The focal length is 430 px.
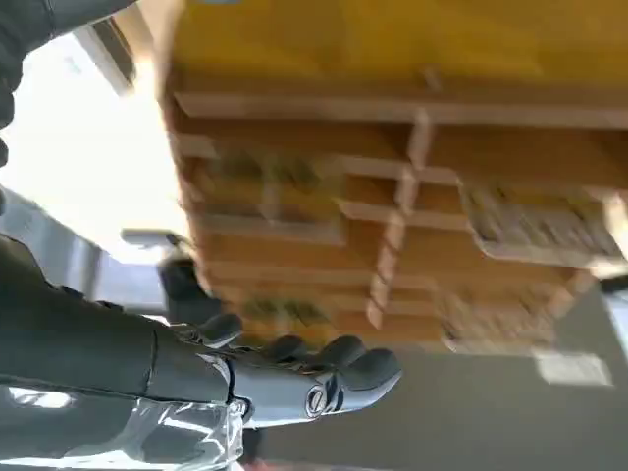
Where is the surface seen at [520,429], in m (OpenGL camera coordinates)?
(0.184, -0.174, -0.385)

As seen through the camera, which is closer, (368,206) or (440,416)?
(368,206)

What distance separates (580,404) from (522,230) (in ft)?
1.110

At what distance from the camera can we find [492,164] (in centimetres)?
17.6

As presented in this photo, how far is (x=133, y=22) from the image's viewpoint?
0.194 metres

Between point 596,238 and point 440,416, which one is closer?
point 596,238

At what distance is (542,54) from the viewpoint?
151 millimetres

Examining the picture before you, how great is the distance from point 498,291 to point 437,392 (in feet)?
0.680

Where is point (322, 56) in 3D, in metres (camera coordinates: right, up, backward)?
(0.003, 0.066, -0.156)

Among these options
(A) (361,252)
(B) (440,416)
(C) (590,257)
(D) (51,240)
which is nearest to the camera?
(C) (590,257)

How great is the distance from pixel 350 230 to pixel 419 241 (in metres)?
0.039

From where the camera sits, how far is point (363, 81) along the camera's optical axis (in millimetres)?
157

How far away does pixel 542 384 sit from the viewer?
0.412m

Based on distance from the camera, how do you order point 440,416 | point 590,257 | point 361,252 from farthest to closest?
point 440,416, point 361,252, point 590,257

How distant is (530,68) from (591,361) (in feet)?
1.266

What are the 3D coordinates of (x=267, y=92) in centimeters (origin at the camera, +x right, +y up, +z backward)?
(-1.7, 5.3, -15.6)

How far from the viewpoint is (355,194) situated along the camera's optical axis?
19.4 centimetres

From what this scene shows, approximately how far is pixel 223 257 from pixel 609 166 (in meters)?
0.186

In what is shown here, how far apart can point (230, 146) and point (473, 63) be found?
9.5 centimetres

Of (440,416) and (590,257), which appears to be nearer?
(590,257)

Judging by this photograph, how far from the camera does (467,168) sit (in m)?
0.175

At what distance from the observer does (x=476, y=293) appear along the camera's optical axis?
0.228m

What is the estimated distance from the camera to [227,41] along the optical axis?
6.20 inches
